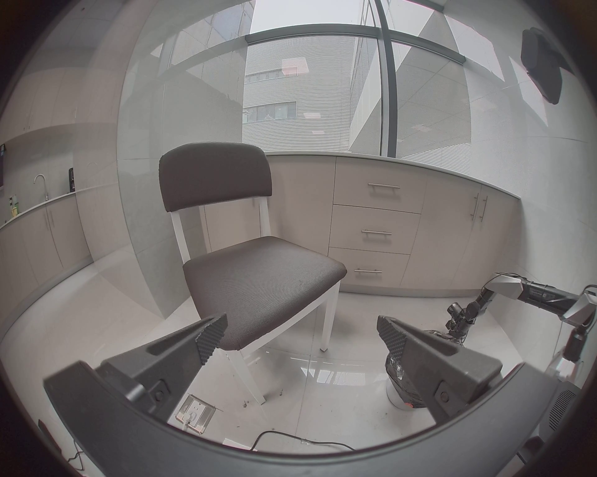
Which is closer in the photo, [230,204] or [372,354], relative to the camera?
[372,354]

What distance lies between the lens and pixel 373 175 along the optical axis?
2.185 ft

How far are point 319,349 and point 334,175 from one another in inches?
31.13

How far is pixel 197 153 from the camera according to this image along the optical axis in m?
0.404

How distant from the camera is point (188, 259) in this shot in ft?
1.521

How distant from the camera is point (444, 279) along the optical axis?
30.04 inches

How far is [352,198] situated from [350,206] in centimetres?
3.8

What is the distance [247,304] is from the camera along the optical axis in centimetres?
28.8

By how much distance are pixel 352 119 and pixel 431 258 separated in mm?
1095

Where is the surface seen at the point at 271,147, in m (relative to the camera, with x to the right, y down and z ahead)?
(-0.224, -0.751, 1.213)

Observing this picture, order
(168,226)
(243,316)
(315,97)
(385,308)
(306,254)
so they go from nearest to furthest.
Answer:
(243,316)
(306,254)
(168,226)
(385,308)
(315,97)

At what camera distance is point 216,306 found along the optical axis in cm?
27.0

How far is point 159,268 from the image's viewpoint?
0.643 metres

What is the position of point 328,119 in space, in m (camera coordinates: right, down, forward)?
(0.225, -0.907, 1.045)

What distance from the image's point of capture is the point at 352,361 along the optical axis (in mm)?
553

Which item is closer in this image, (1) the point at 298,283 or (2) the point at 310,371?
(1) the point at 298,283

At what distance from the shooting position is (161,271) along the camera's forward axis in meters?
0.653

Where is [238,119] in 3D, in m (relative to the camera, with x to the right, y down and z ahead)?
(-0.501, -0.996, 1.103)

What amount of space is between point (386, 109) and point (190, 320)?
1834 millimetres

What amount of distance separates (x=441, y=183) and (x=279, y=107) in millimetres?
1258

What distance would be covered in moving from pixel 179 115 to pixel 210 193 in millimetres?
632

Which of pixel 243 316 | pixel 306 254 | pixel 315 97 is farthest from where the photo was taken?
pixel 315 97

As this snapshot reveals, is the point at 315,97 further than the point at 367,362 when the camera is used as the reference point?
Yes
